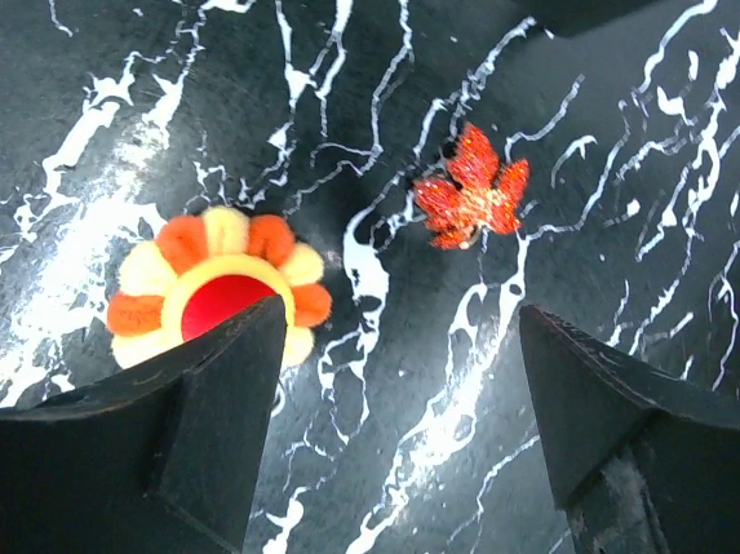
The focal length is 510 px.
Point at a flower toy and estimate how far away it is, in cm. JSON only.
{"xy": [209, 297], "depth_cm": 15.2}
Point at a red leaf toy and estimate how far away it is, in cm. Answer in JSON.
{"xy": [473, 193], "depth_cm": 19.2}
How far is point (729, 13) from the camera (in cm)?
22.1
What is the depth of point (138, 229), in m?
0.161
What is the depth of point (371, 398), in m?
0.195
